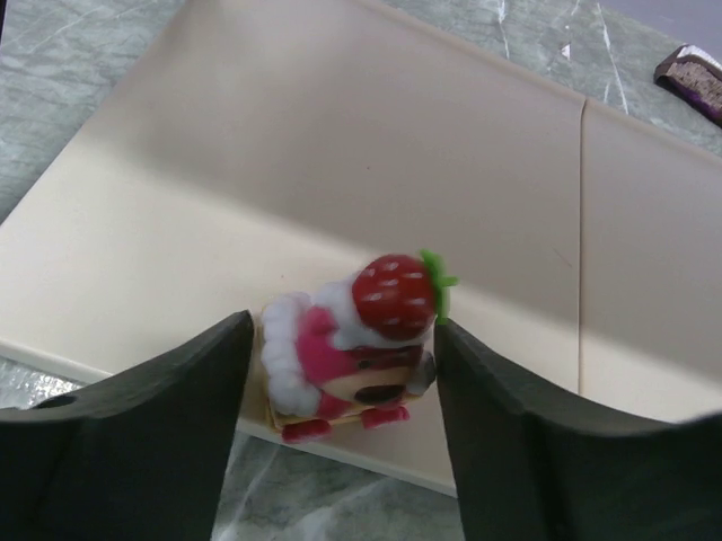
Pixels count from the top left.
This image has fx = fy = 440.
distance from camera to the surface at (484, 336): 0.185 meters
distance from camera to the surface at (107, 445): 0.066 meters
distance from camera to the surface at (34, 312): 0.142 meters
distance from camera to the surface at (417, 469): 0.169 meters
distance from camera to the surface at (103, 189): 0.166 meters
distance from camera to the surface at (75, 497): 0.061 meters
